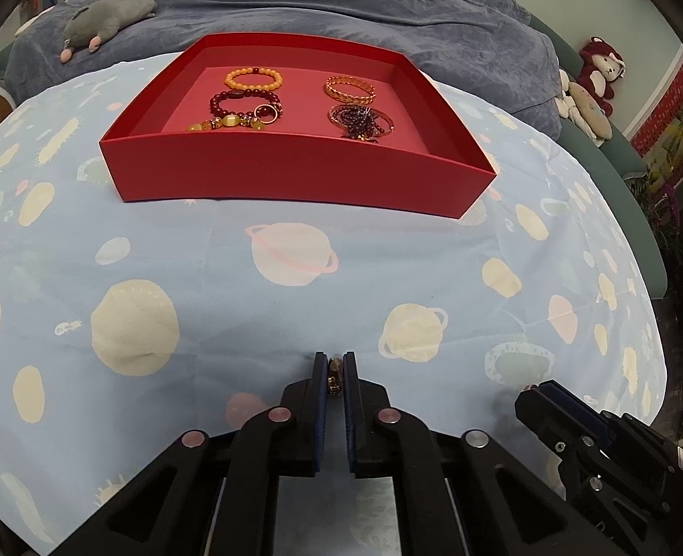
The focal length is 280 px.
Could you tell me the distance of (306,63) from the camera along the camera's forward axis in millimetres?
266

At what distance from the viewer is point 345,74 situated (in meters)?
0.284

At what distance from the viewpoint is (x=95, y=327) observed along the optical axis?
0.101m

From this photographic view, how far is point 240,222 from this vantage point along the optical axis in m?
0.150

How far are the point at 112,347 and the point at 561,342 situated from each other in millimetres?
294

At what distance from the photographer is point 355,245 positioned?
0.160 metres

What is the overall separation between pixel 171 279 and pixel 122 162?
7.4 cm

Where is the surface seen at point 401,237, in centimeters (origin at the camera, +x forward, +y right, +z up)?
(17.1, 3.7, 2.5)

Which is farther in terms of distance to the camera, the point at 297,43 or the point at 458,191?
the point at 297,43

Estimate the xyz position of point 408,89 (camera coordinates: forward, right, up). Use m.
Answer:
(0.257, 0.075, 0.209)

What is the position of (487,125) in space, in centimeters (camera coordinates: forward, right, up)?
(33.2, 21.4, 22.3)

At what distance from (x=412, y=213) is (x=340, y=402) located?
128 millimetres

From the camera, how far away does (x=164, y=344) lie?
0.359ft

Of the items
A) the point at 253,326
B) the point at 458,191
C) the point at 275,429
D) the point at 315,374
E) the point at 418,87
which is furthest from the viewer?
the point at 418,87

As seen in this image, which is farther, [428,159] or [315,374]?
[428,159]

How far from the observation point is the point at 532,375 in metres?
0.149

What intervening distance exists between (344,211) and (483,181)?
9.3 cm

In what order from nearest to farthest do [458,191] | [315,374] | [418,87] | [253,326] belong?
[315,374] → [253,326] → [458,191] → [418,87]

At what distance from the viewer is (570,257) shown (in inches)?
8.97

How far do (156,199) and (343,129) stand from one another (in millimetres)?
158

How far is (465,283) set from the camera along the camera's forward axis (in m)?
0.169

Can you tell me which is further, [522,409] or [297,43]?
[297,43]

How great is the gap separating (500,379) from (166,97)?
31.9 cm
